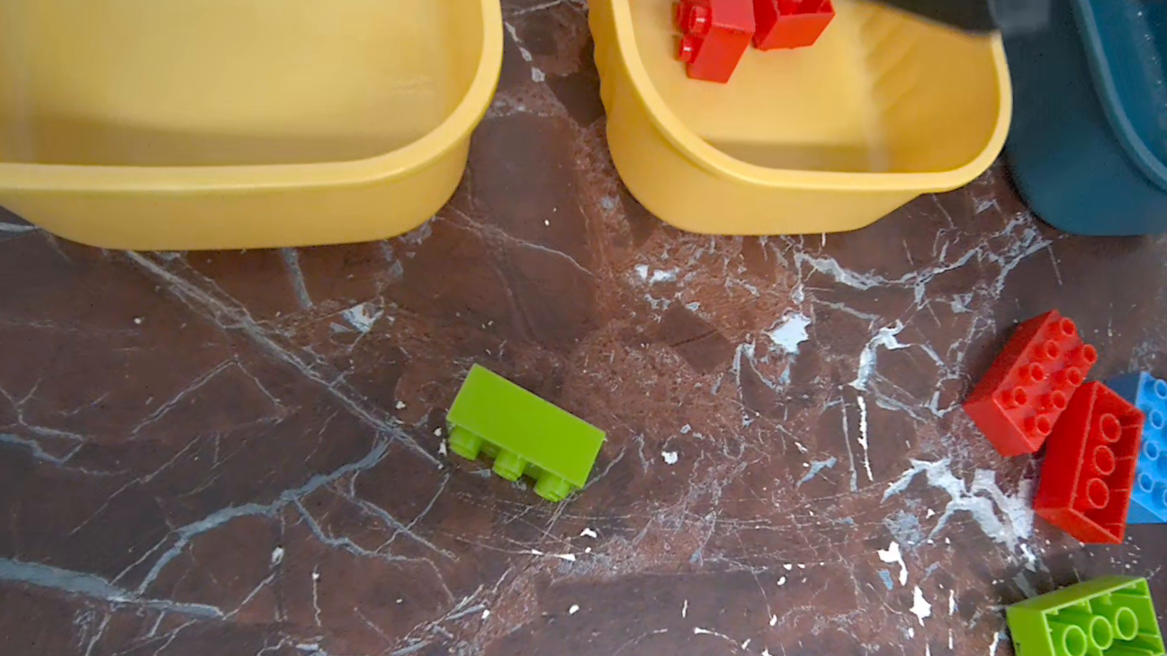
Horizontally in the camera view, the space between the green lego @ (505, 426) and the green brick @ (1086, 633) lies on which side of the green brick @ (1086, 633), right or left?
left
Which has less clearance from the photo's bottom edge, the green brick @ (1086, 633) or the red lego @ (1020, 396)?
the green brick
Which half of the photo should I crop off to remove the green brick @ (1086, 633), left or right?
right
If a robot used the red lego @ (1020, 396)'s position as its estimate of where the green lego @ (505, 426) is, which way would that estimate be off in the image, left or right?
right
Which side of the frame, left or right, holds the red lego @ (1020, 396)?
right
